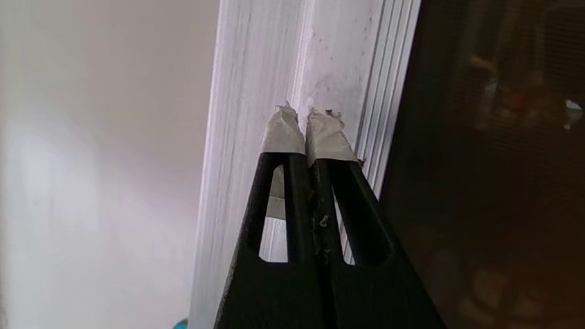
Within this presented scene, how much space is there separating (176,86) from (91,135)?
167mm

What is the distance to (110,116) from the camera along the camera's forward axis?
53.8 cm

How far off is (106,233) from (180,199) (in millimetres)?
153

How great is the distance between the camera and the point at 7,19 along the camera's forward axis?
2.003 feet

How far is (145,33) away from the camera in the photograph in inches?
18.95

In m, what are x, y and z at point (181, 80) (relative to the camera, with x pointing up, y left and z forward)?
(0.089, 0.118, 0.468)

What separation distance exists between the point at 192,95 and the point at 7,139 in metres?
0.397

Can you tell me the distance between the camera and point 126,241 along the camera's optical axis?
56.4 cm

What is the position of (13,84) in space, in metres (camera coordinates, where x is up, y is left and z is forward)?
(0.119, 0.416, 0.637)

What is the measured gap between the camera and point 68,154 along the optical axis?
1.956 feet

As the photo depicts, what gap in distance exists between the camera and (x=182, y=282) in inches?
20.63

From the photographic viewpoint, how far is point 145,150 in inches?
20.37

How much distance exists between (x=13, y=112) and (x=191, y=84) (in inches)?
14.48

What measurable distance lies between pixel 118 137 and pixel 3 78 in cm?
26.8

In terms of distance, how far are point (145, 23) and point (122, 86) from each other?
85 mm

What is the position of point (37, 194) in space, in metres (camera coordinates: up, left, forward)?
(-0.045, 0.382, 0.652)

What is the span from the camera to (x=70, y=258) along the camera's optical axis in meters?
0.636

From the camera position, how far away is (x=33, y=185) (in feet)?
2.146
